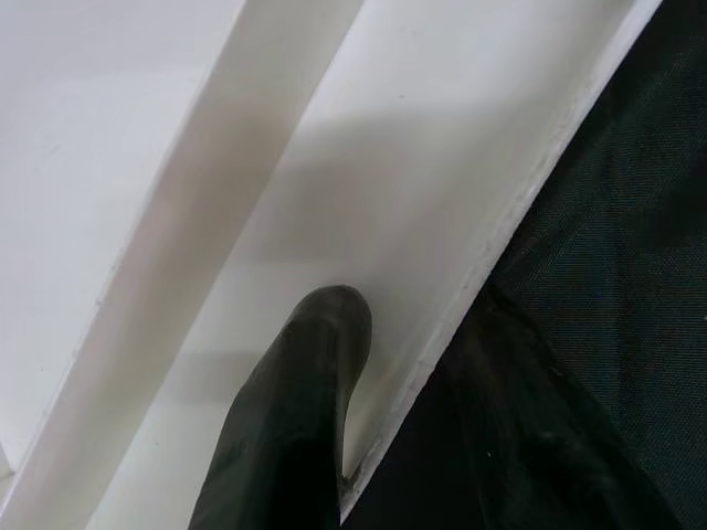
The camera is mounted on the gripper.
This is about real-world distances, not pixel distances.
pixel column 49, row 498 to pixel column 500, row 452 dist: 12.1 centimetres.
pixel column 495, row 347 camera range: 7.0 centimetres.
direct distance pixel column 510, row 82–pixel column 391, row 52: 3.2 centimetres.
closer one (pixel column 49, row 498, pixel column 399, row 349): Pixel column 399, row 349.
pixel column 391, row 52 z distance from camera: 11.3 centimetres.
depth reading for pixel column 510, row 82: 9.7 centimetres.
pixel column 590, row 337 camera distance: 9.6 centimetres.
